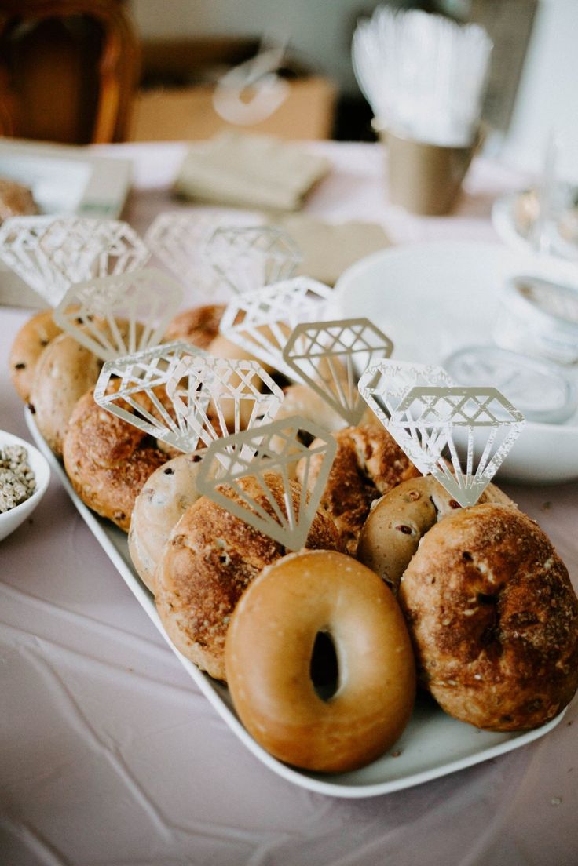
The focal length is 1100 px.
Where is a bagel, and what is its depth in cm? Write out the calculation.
Position in the image: (290, 660)
Edges: (298, 554), (343, 771)
Size in pixels = √((343 - 298)² + (771 - 554)²) = 222 px
Physical size ≈ 10.3 cm
Depth = focal length · physical size / size in pixels = 1100 · 10.3 / 222 = 51.0 cm
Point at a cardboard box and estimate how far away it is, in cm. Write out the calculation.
Position in the image: (208, 123)
Edges: (133, 118), (333, 109)
Size in pixels = √((333 - 133)² + (118 - 109)²) = 200 px
Physical size ≈ 39.7 cm
Depth = focal length · physical size / size in pixels = 1100 · 39.7 / 200 = 218.3 cm
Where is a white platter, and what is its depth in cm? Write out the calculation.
Position in the image: (385, 773)
Edges: (26, 418), (446, 773)
Size in pixels = √((446 - 26)² + (773 - 418)²) = 550 px
Physical size ≈ 26.6 cm
Depth = focal length · physical size / size in pixels = 1100 · 26.6 / 550 = 53.2 cm
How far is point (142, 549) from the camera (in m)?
0.584
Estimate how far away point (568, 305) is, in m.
0.873
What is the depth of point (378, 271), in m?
0.930
